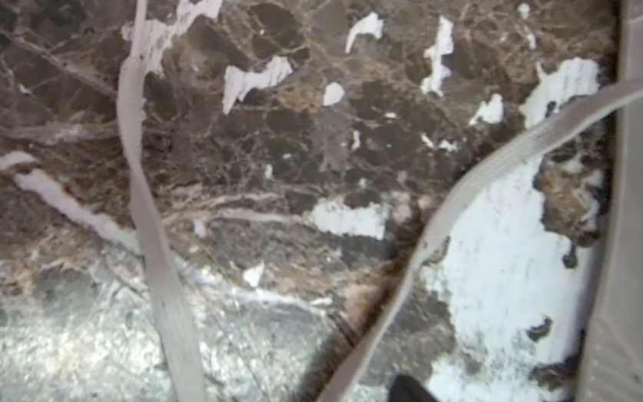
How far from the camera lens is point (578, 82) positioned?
0.603 feet

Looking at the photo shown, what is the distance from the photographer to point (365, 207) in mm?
160

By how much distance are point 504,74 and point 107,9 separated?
11.8 centimetres

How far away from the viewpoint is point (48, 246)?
12.1cm

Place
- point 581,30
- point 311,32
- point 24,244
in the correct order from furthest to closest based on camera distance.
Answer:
point 581,30
point 311,32
point 24,244

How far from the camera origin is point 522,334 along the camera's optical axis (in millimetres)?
198

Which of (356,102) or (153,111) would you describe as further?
(356,102)

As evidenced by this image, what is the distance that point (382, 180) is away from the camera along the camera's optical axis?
0.528 feet

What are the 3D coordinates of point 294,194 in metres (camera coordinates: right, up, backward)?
(-0.008, 0.002, -0.149)

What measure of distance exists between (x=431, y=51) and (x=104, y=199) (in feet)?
0.326

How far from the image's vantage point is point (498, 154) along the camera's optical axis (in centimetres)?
17.0

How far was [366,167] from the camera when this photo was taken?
0.157 metres

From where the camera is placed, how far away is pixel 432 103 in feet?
0.532

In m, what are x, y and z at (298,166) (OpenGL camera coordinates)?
(-0.007, 0.009, -0.147)

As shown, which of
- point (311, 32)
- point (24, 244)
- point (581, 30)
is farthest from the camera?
point (581, 30)

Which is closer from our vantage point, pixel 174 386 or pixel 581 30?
pixel 174 386

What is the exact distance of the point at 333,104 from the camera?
0.484 feet

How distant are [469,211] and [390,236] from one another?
0.027 meters

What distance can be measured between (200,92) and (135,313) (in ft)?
0.189

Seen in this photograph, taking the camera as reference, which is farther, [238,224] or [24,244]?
[238,224]

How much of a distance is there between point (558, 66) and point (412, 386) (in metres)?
0.118

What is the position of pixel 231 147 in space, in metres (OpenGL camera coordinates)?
(-0.024, 0.013, -0.137)

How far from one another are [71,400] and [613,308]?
16.2 cm
